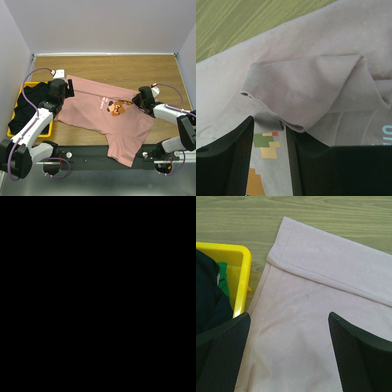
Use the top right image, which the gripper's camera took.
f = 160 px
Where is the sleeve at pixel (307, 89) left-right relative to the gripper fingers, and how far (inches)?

right: 1.3 in

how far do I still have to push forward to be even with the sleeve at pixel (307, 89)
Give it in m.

roughly 0.010 m

